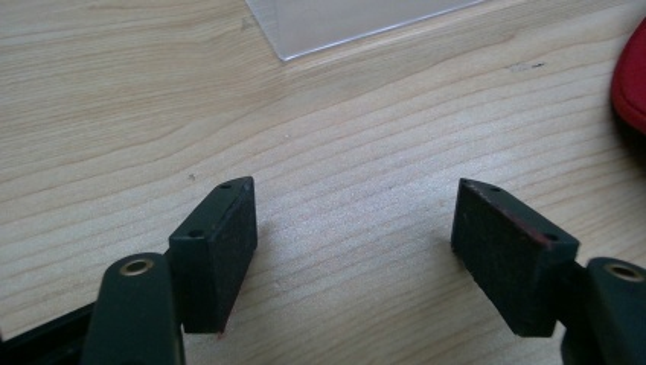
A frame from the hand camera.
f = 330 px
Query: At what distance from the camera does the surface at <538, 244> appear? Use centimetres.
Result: Looks like 7.4 centimetres.
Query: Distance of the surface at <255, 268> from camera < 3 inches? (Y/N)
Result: N.
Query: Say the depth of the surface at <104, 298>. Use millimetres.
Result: 61 millimetres or so.
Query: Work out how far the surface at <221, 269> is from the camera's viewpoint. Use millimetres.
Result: 79 millimetres, roughly.
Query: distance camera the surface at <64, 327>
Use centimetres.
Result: Maybe 6.7 centimetres.
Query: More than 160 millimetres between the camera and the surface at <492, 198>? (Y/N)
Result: N.
